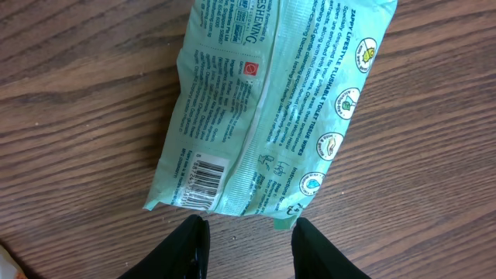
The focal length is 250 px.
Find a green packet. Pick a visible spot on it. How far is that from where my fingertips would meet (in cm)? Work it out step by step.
Where the fingertips would meet: pixel (246, 229), depth ≈ 9.5 cm
Green packet: pixel (276, 58), depth ≈ 9.6 cm
Ahead = object depth - fingertip depth = 9.6 - 9.5 = 0.1 cm
Right of the fingertips ≈ 1.1 cm
Down from the fingertips ≈ -6.5 cm
Distance = √(ahead² + right² + down²) = √(0.1² + 1.1² + (-6.5)²) = 6.6 cm
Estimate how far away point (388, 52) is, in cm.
12.5
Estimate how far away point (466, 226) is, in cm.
17.4
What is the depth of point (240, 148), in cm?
11.1
